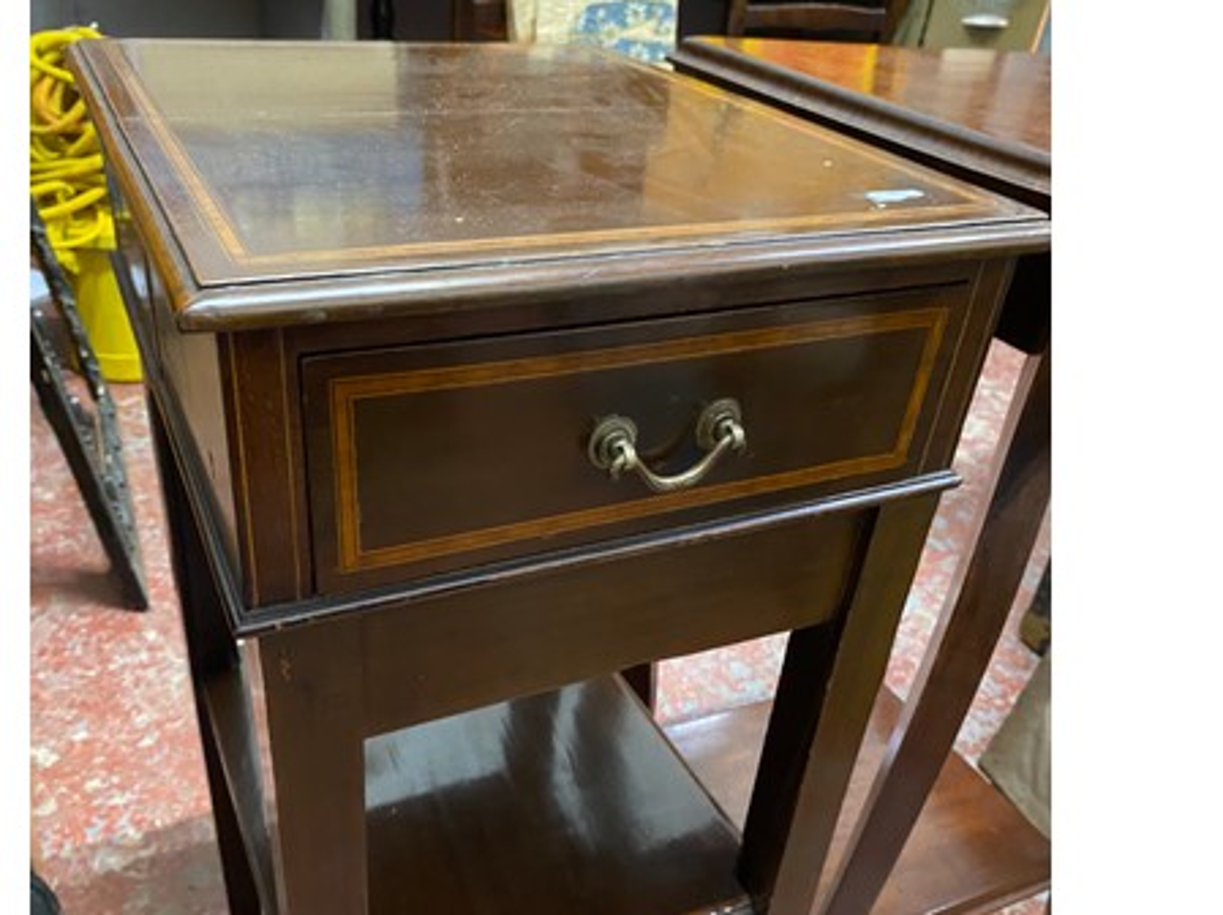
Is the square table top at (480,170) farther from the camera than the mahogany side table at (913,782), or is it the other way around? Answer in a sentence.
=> Of the square table top at (480,170) and the mahogany side table at (913,782), the one farther from the camera is the mahogany side table.
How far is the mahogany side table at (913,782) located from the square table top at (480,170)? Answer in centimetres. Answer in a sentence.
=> The distance from the mahogany side table at (913,782) to the square table top at (480,170) is 46.8cm.
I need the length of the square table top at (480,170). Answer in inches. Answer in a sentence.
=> In real life, the square table top at (480,170) is about 17.1in long.
